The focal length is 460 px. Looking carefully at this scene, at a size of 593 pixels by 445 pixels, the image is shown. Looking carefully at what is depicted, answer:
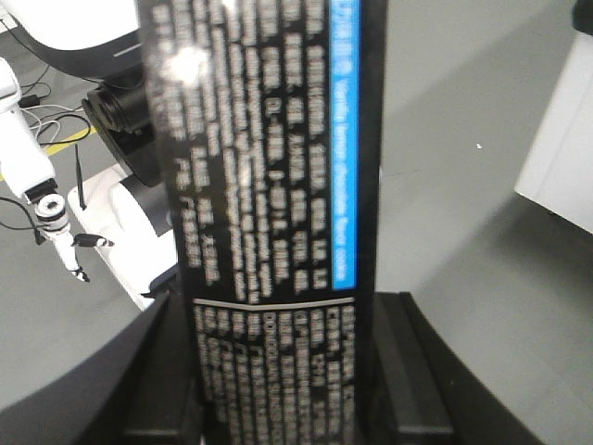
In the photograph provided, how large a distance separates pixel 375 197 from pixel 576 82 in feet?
3.296

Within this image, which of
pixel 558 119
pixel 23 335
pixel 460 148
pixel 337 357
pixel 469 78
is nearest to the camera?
pixel 337 357

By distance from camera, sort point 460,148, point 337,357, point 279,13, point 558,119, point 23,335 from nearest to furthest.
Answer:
point 279,13
point 337,357
point 558,119
point 23,335
point 460,148

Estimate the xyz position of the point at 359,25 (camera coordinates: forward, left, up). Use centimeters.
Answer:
(6.3, -1.0, 2.4)

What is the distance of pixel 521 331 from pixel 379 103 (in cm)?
133.6

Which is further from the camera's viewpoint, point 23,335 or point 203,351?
point 23,335

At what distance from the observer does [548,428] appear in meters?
1.054

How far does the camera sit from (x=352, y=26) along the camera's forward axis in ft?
0.207

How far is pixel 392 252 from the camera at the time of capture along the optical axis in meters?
1.411

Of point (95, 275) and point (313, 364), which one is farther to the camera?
point (95, 275)

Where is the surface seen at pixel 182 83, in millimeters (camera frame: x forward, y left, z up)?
(66, 15, 17)

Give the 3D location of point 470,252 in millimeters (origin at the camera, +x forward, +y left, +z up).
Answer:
(1383, -550, -150)

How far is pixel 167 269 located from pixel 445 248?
822 mm

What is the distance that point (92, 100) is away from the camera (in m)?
1.006

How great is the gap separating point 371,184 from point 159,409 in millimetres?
52

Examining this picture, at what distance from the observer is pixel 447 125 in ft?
5.789

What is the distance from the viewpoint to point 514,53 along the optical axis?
2.018 m

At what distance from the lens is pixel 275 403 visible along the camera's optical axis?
0.088 m

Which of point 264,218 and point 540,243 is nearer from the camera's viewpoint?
point 264,218

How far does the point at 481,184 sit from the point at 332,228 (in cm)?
162.0

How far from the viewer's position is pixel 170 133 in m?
0.069

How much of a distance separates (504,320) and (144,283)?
94.1 centimetres

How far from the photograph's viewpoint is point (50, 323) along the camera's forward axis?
1368 millimetres
